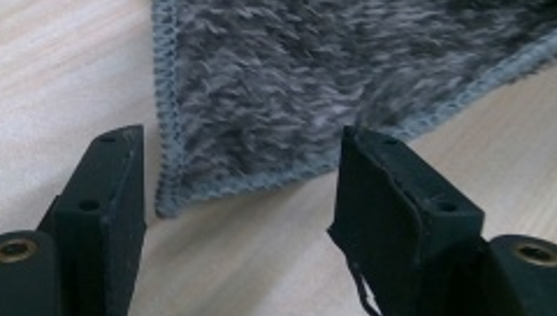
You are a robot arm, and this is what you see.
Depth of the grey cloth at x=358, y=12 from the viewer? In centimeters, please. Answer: 13.7
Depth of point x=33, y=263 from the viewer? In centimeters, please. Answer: 6.1
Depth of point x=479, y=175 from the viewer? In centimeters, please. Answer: 16.2
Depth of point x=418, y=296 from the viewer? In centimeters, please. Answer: 7.7
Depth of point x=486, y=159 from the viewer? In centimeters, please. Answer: 16.6
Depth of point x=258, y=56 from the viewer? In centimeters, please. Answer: 13.0
